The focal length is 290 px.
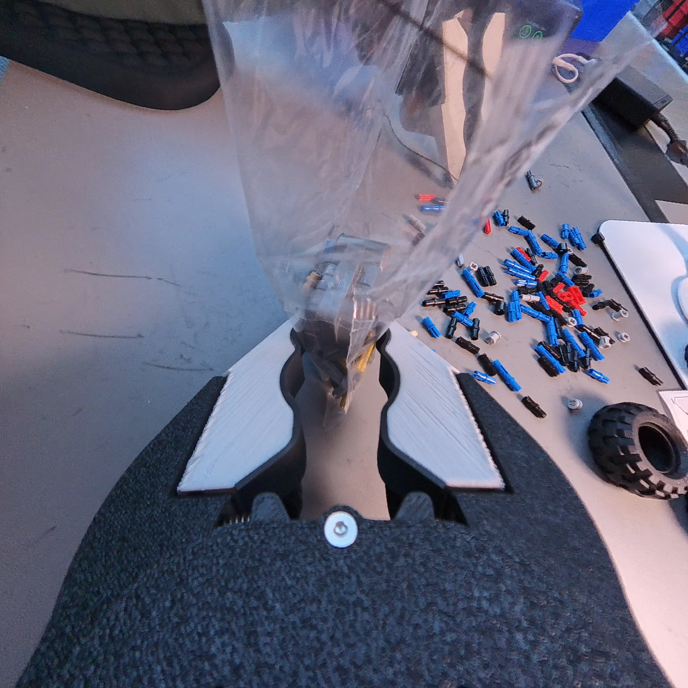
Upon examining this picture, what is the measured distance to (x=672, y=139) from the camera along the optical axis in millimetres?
398

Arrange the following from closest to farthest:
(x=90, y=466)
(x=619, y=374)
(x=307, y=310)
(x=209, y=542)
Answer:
1. (x=209, y=542)
2. (x=307, y=310)
3. (x=90, y=466)
4. (x=619, y=374)

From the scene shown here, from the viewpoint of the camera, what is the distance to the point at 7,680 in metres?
0.101

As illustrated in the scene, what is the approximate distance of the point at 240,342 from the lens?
16.6 cm

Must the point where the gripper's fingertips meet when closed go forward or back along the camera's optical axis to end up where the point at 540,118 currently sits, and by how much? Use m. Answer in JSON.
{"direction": "forward", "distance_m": 0.146}

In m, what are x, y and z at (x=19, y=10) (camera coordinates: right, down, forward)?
(-0.222, -0.228, 0.198)

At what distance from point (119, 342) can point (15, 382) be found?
0.043 meters

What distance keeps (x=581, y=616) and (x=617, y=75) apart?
61.4cm

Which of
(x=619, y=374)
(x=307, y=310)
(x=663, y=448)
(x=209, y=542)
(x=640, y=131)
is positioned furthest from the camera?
(x=640, y=131)

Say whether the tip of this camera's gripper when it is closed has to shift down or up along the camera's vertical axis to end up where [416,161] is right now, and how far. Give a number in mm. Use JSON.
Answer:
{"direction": "up", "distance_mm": 21}

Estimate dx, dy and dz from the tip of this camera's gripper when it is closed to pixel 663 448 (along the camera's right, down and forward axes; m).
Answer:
(0.200, 0.080, 0.028)

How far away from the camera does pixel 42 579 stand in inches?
4.43

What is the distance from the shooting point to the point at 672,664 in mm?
152

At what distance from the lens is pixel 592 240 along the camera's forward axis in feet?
0.912

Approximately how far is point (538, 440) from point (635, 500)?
7.2cm

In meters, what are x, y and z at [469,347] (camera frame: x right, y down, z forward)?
(0.085, 0.002, 0.194)

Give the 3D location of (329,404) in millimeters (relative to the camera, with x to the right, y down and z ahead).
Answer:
(-8, 34, 163)

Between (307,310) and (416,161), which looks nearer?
(416,161)

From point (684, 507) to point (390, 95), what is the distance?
29.7cm

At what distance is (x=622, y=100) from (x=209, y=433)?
62.3 cm

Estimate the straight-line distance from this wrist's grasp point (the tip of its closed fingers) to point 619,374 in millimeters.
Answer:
224

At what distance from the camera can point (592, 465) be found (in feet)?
0.611

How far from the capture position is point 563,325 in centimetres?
22.8

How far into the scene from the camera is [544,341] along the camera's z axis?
0.218 metres

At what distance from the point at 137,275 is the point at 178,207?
5.6cm

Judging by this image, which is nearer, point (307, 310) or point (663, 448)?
point (307, 310)

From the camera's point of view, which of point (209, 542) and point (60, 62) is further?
point (60, 62)
